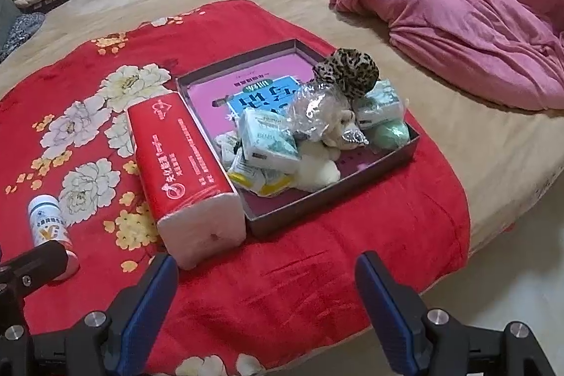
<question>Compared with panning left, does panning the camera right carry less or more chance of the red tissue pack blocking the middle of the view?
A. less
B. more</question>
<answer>A. less</answer>
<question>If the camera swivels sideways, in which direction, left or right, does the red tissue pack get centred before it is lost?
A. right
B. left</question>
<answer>B. left</answer>
